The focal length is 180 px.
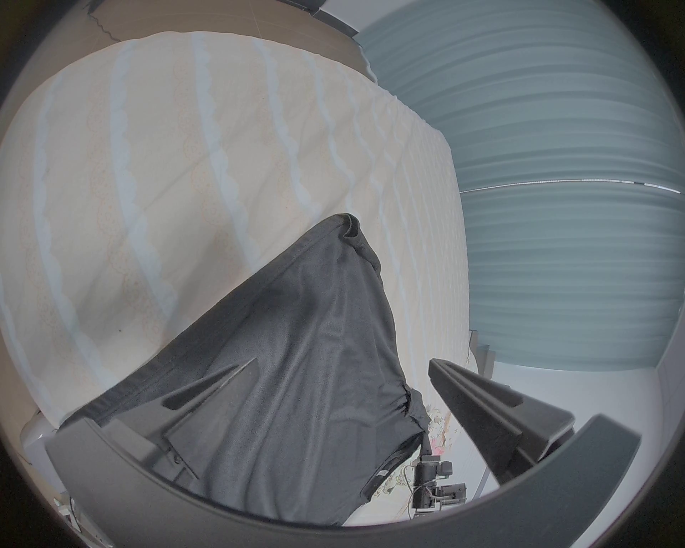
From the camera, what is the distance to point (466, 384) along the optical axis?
2.39 inches

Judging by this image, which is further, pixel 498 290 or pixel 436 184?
pixel 498 290

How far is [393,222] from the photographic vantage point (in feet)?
1.037

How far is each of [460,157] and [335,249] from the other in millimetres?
1420

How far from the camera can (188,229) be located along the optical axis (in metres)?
0.110

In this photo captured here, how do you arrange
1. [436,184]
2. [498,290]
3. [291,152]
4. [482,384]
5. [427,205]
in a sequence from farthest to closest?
[498,290]
[436,184]
[427,205]
[291,152]
[482,384]

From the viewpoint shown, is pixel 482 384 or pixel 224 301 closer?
pixel 482 384

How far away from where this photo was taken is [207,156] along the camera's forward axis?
0.371 feet

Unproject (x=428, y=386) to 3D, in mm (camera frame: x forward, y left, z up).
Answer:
(522, -288, -375)

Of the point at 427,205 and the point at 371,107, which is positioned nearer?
the point at 371,107

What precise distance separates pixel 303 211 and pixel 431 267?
1.320 ft

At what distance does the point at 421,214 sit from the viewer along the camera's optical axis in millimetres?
417

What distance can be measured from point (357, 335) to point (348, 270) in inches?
3.34

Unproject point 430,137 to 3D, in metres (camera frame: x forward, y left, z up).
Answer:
(0.560, -0.334, 0.512)

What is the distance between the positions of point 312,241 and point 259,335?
4.05 inches

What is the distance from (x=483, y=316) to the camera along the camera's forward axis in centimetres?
143.9

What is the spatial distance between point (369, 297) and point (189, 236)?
0.692ft

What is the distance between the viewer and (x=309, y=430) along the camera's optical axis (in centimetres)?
18.0

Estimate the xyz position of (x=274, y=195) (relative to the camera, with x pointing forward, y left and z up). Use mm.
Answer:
(159, 63, 73)

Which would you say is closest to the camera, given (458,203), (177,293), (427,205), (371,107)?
(177,293)

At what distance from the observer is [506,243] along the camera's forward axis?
1.076m

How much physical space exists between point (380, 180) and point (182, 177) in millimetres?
274

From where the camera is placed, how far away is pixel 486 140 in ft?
2.820
